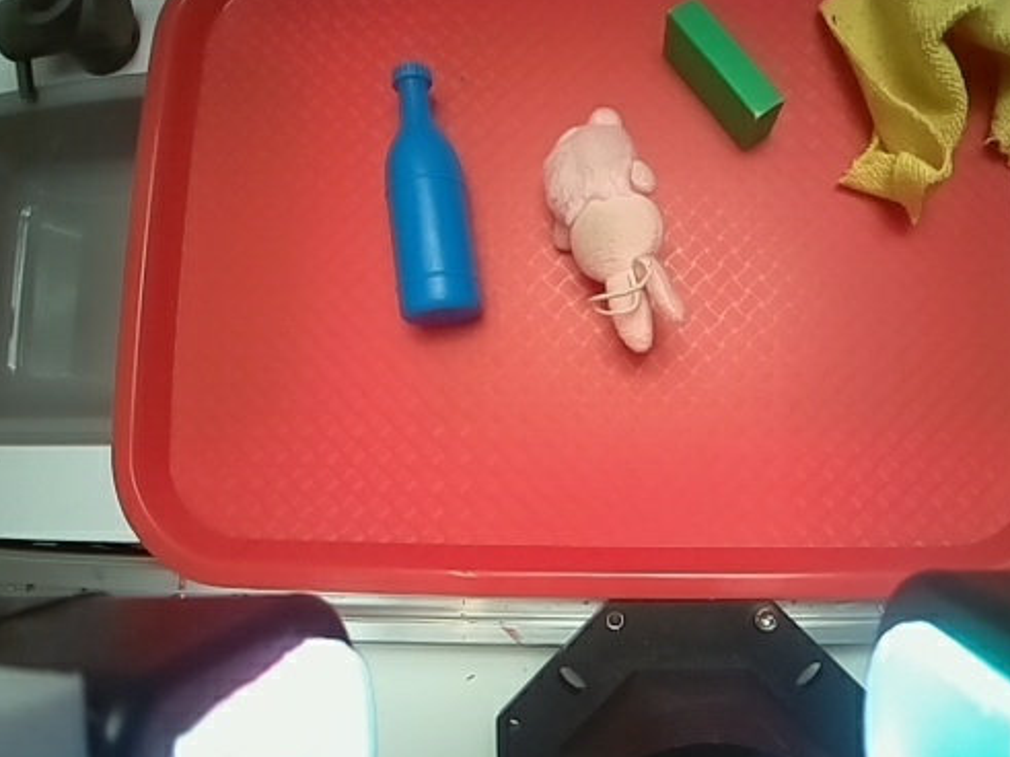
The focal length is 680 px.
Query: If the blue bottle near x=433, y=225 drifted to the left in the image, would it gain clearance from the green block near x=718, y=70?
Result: Yes
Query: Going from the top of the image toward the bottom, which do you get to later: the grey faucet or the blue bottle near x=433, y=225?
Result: The blue bottle
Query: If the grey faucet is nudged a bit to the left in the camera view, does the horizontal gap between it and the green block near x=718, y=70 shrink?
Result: No
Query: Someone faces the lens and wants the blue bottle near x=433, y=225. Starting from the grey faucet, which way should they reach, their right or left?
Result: Left
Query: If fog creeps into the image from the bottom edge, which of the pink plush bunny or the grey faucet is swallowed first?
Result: The pink plush bunny
